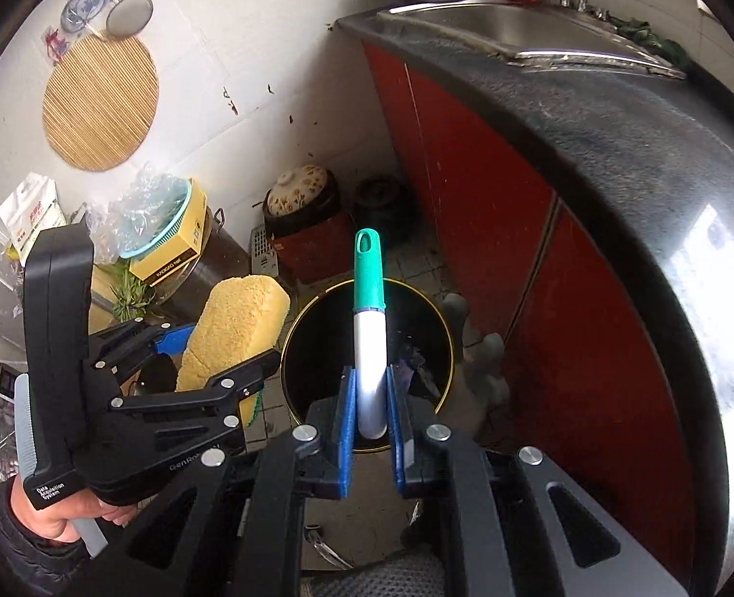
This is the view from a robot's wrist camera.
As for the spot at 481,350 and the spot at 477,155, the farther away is the spot at 481,350.
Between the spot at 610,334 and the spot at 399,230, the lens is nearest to the spot at 610,334.
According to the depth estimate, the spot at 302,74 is 27 inches from the camera.
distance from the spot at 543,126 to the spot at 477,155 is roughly 8 inches
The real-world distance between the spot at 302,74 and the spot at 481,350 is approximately 34 inches.
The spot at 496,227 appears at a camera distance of 15 inches.
